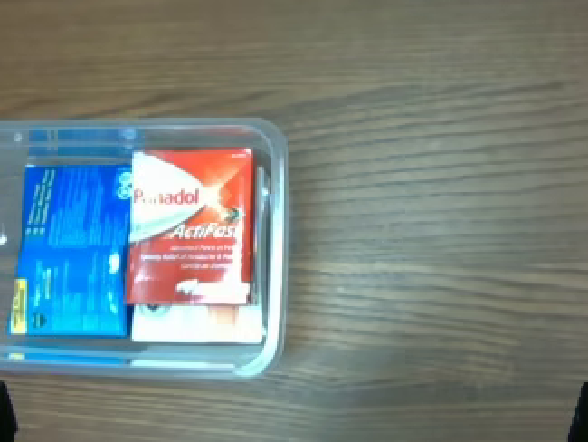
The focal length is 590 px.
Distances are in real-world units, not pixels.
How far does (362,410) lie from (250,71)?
0.792ft

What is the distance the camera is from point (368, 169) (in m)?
0.39

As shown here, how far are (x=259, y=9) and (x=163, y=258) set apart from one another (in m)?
0.21

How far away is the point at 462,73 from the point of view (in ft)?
1.29

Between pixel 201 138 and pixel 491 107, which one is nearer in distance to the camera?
pixel 201 138

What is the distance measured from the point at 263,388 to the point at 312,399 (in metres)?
0.03

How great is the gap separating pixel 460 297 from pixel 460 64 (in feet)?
0.51

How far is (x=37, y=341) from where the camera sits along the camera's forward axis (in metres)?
0.41

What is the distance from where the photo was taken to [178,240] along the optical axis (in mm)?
327

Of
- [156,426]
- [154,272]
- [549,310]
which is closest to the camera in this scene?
[154,272]

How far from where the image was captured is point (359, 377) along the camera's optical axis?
14.83 inches

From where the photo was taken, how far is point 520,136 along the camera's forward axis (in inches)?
15.05

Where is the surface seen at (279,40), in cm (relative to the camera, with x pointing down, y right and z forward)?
(-12.9, -1.0, 41.7)

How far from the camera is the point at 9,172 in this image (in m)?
0.43

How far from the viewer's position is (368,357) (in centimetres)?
37.7

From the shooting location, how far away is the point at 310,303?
388 mm

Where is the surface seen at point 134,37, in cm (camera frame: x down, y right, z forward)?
(-13.9, -12.0, 43.6)

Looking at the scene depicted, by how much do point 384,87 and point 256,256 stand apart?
15.7cm

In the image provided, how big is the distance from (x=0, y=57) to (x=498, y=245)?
39.5 centimetres

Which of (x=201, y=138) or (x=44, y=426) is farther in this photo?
(x=44, y=426)

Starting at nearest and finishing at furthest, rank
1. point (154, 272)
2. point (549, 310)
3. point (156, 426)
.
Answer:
point (154, 272), point (549, 310), point (156, 426)

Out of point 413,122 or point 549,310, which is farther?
point 413,122

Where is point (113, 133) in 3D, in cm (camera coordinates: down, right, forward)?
(-4.9, -10.1, 32.4)
